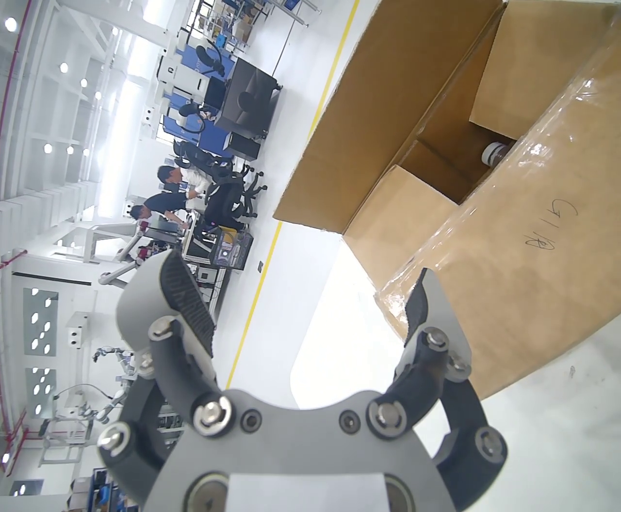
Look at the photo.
Pixel <303, 87> lies at roughly 253.8 centimetres from the camera.
Between pixel <408, 74> and pixel <114, 222>, the one that lies farther from the camera is pixel <114, 222>.
In camera coordinates, pixel <67, 447> has a depth of 346.7 centimetres.
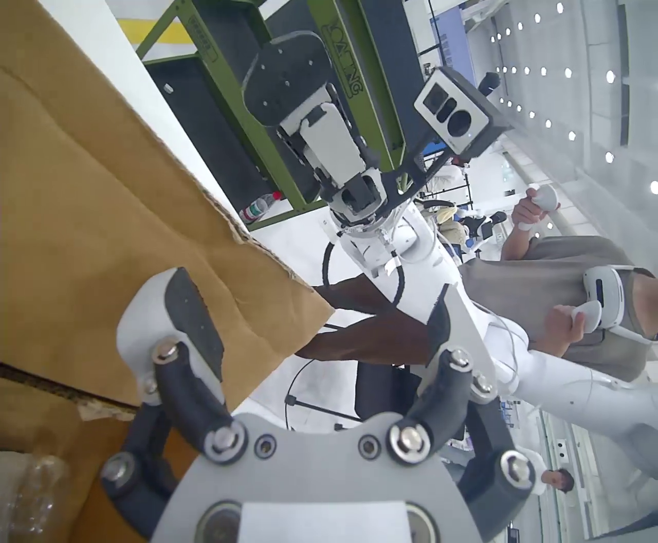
Pixel <244, 152> lies at roughly 112.3 centimetres from the camera.
Between pixel <396, 432> and pixel <466, 94>, the one that lies farther from the camera is pixel <466, 94>.
In camera coordinates, pixel <376, 202> has a depth of 21.5 centimetres.
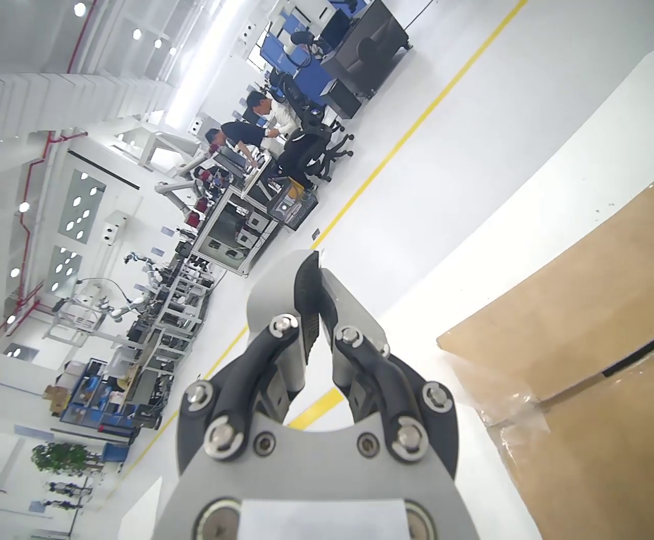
Pixel <350, 245> lies at roughly 198.8 centimetres from the camera.
Between pixel <59, 387> and pixel <551, 220>, the one that lies farther from the camera is pixel <59, 387>.
In camera coordinates, pixel <379, 77> has a depth of 291.3 centimetres.
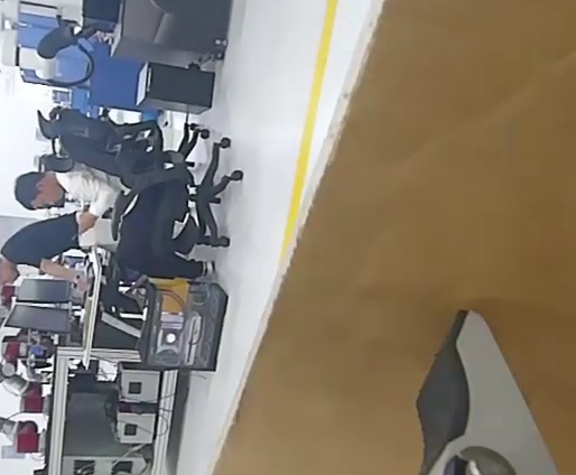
Pixel <74, 364> lies at roughly 331.4 centimetres from the camera.
Between pixel <187, 357> and pixel <195, 90>, the one that lies farther from the camera is pixel <195, 90>.
In camera coordinates, pixel <184, 298> has a depth of 290.4 centimetres.
